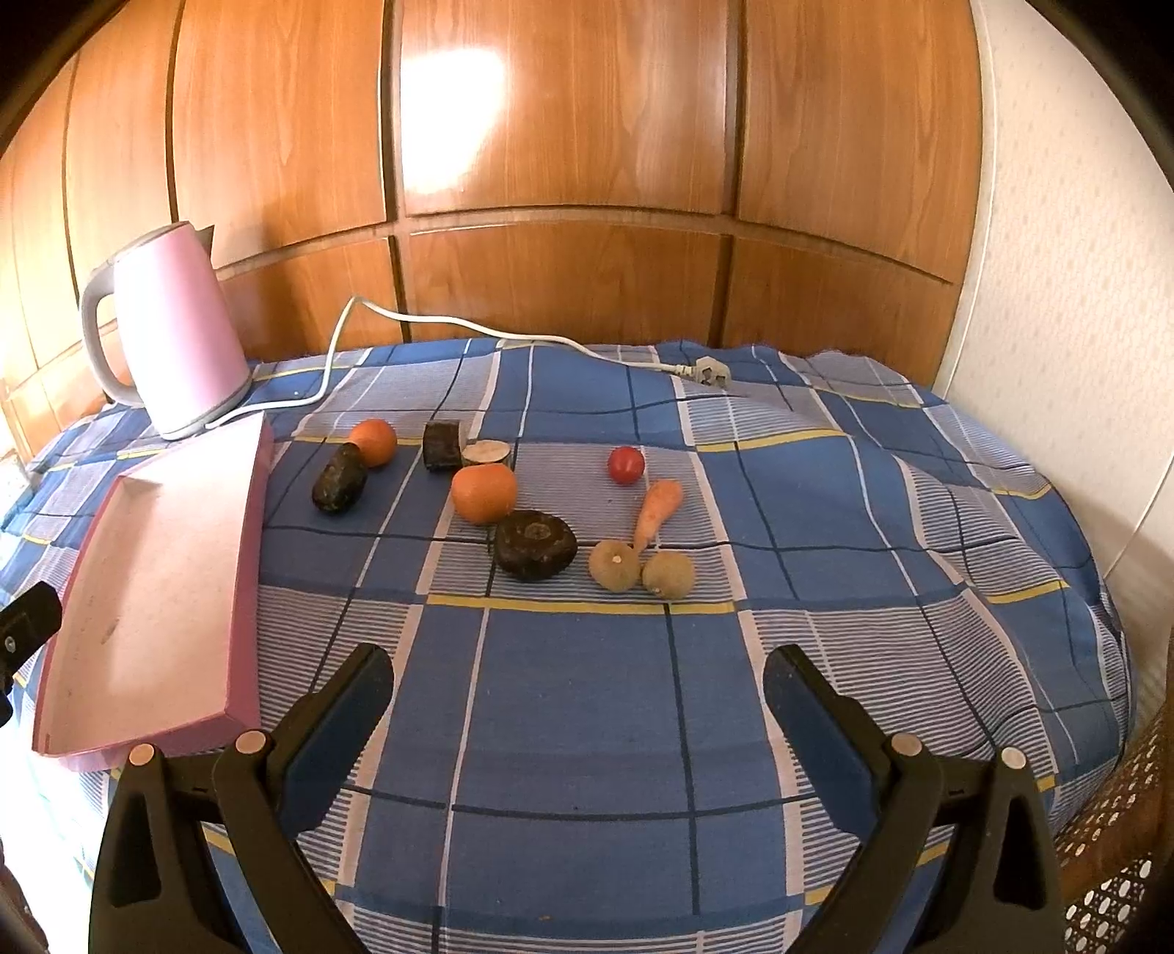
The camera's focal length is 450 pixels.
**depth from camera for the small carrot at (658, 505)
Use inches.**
10.7 inches

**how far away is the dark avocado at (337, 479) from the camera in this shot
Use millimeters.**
264 millimeters

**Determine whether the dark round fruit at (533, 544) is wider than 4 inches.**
no

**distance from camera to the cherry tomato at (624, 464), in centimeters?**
30.1 centimeters

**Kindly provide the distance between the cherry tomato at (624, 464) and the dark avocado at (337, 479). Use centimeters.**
19.1 centimeters

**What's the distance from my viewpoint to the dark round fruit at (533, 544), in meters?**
0.236 meters

